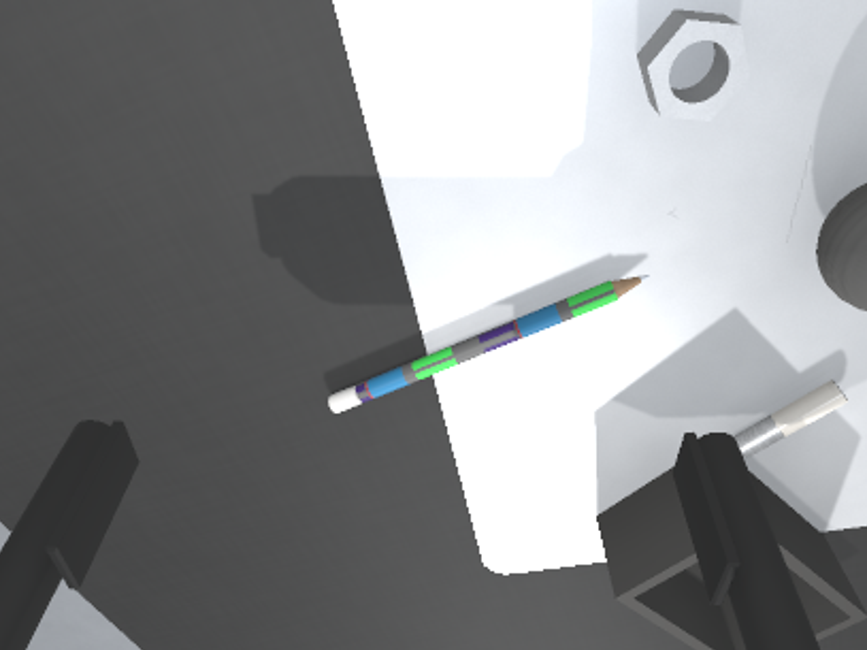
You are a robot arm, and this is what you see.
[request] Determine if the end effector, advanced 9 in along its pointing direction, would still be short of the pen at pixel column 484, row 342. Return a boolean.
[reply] false
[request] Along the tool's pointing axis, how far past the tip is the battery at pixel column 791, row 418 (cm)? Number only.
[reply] 11.4
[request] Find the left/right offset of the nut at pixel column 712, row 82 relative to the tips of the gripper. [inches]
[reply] right 3.3
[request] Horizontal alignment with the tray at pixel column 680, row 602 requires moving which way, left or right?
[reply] right
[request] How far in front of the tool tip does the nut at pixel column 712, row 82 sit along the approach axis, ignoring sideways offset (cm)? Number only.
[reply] 11.9
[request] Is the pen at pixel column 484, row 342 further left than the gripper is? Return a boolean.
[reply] false
